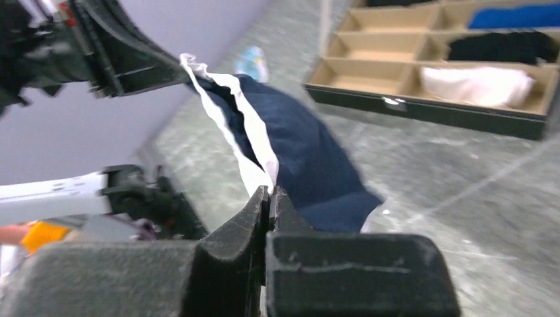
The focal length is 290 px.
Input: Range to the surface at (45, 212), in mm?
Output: 466 millimetres
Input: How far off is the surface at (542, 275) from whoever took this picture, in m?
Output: 0.280 metres
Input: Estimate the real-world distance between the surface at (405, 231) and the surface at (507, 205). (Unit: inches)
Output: 4.5 inches
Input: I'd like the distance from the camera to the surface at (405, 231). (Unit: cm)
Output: 36.1 centimetres
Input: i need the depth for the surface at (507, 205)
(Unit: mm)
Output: 319 millimetres
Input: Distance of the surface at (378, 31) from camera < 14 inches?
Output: nope
